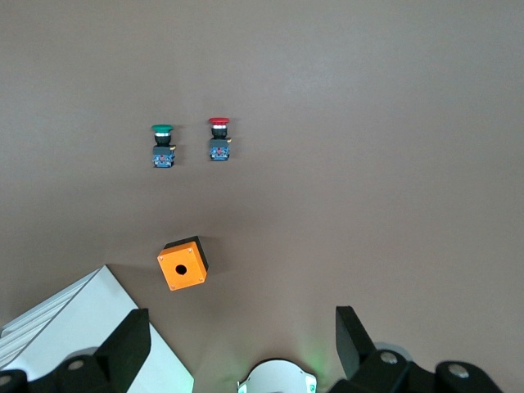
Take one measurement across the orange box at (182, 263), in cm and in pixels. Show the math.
Real span ≈ 8.7 cm
Edges: (162, 271), (205, 256)
Span in pixels = √((205 − 162)² + (271 − 256)²) = 46 px
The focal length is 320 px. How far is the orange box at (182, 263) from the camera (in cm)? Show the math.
Depth = focal length × real span / span in pixels = 320 × 8.7 / 46 = 60.5 cm
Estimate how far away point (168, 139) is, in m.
0.595
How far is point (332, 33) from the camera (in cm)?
56.8
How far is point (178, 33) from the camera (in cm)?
56.3
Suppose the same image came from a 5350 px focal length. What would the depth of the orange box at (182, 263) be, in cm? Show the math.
Depth = focal length × real span / span in pixels = 5350 × 8.7 / 46 = 1011.8 cm
